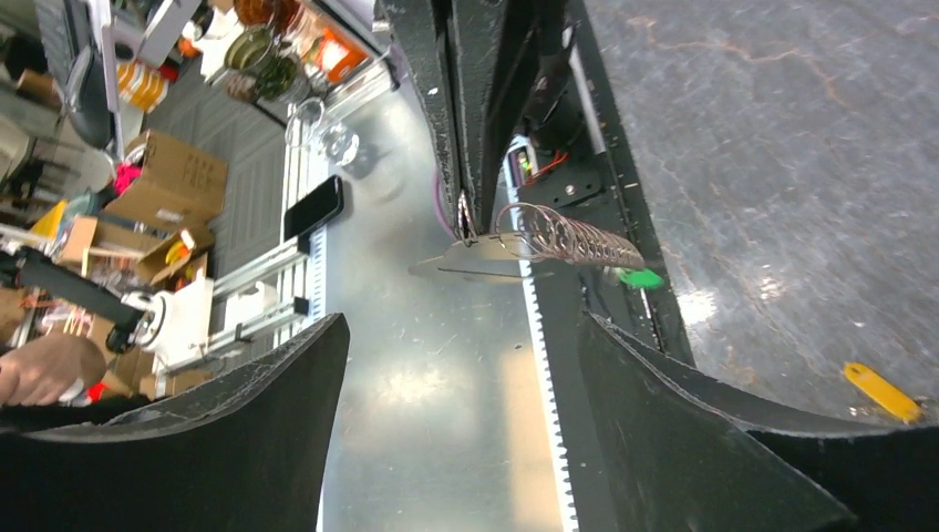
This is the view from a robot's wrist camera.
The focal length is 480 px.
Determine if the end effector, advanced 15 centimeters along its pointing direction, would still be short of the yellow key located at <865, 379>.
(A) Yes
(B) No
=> (B) No
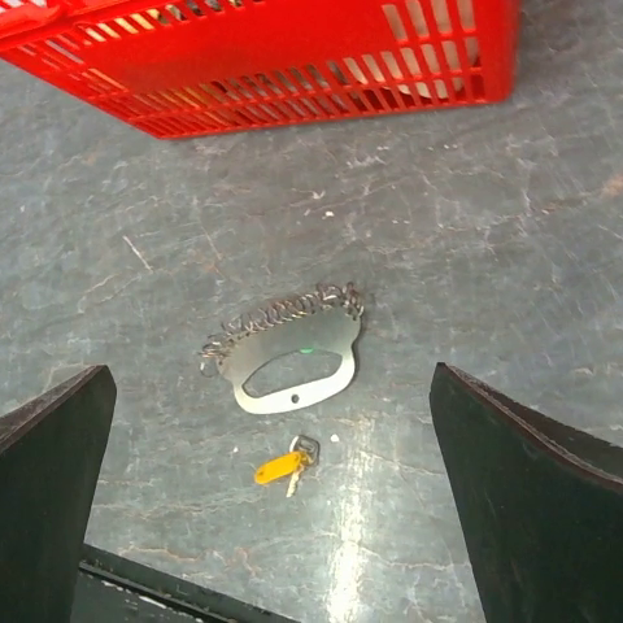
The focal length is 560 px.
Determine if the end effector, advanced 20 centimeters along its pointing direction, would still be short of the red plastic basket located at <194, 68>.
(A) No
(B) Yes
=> (B) Yes
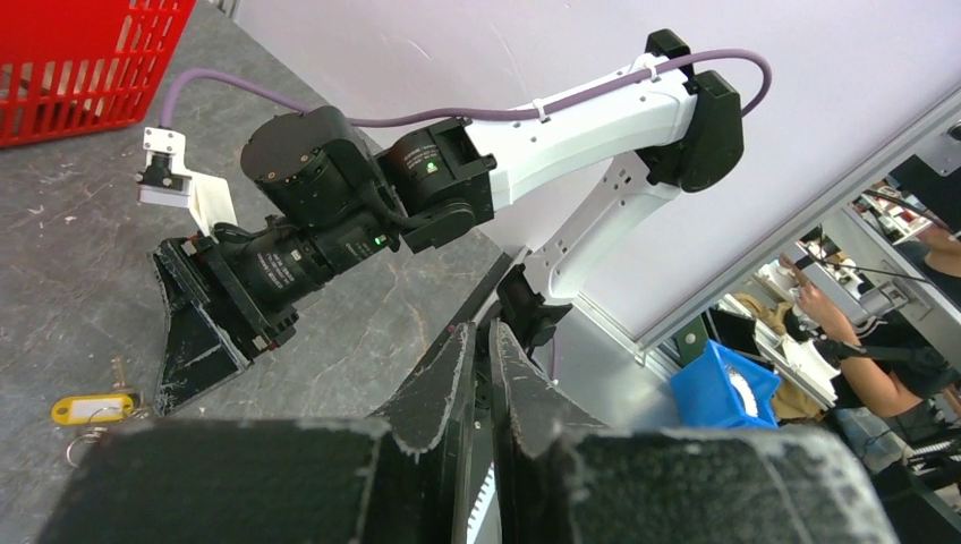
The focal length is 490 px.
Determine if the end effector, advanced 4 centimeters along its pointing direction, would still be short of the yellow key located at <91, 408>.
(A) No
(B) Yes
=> (B) Yes
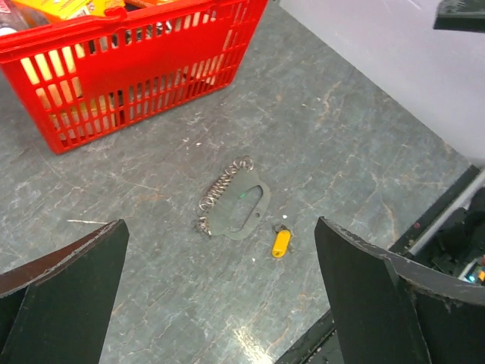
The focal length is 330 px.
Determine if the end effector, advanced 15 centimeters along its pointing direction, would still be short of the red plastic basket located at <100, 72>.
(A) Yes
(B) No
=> (A) Yes
